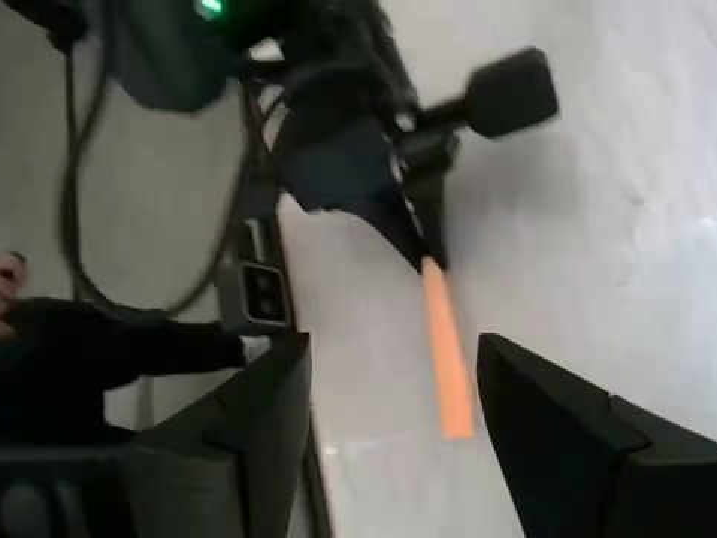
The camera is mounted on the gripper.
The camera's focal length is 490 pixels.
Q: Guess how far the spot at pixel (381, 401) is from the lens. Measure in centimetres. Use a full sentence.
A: The distance from the camera to the spot at pixel (381, 401) is 30.7cm.
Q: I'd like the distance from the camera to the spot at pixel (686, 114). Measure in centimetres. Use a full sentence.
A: The spot at pixel (686, 114) lies at roughly 25.6cm from the camera.
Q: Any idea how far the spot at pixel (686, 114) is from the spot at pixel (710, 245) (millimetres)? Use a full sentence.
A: Measured point to point, the spot at pixel (686, 114) and the spot at pixel (710, 245) are 71mm apart.
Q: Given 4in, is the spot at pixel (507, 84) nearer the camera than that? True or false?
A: false
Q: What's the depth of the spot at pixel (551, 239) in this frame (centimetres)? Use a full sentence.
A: From the lens, the spot at pixel (551, 239) is about 27.9cm away.
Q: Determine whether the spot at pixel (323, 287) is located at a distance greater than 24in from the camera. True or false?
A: false
